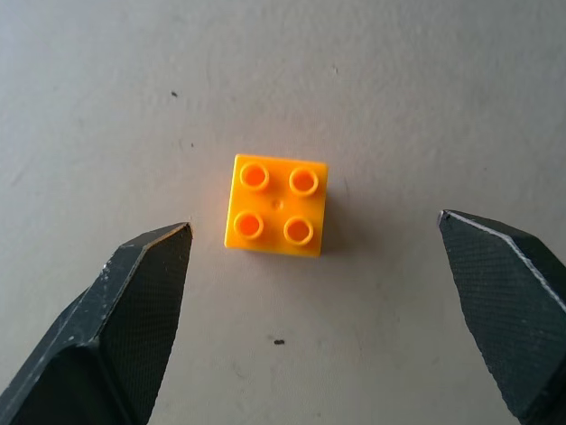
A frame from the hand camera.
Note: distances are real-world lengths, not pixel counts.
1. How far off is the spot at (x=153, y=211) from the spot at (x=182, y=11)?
7.9 cm
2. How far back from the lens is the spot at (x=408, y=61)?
It's roughly 13.9 cm from the lens.
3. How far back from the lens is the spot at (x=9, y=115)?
Around 13.3 cm.
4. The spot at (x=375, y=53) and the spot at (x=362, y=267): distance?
I'd say 8.3 cm.
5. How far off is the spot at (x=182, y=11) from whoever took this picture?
Approximately 13.8 cm.
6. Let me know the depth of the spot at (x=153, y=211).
About 13.0 cm.
